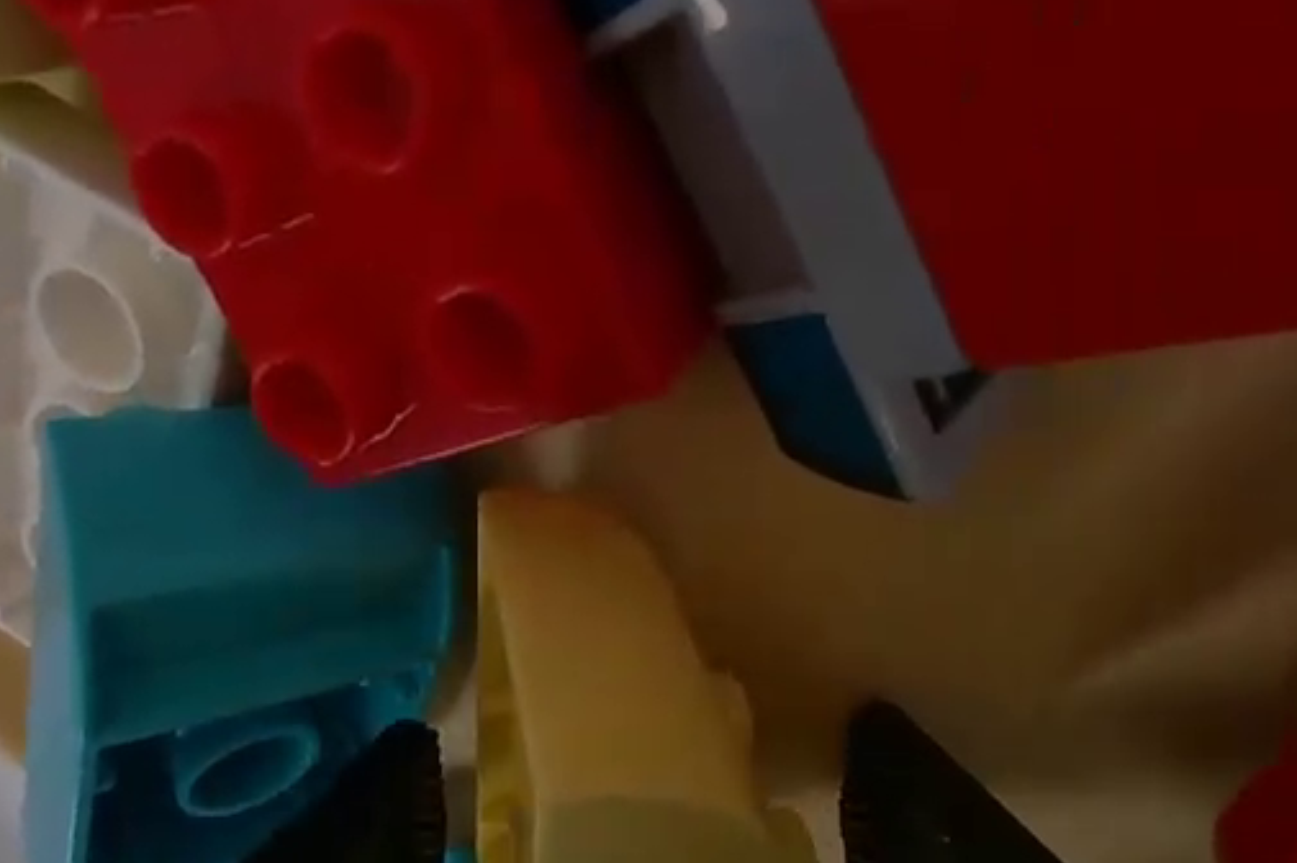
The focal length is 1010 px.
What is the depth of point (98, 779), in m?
0.083
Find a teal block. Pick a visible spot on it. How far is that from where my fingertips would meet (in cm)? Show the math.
Where the fingertips would meet: at (648, 769), depth ≈ 9.5 cm
Teal block: at (240, 630), depth ≈ 8.3 cm
Ahead = object depth − fingertip depth = 8.3 − 9.5 = -1.2 cm
Right of the fingertips ≈ -3.4 cm
Down from the fingertips ≈ -1.6 cm
Distance = √(ahead² + right² + down²) = √((-1.2)² + (-3.4)² + (-1.6)²) = 3.9 cm
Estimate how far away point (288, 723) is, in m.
0.094
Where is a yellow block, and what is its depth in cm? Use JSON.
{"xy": [635, 810], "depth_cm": 6.9}
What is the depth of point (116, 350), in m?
0.093
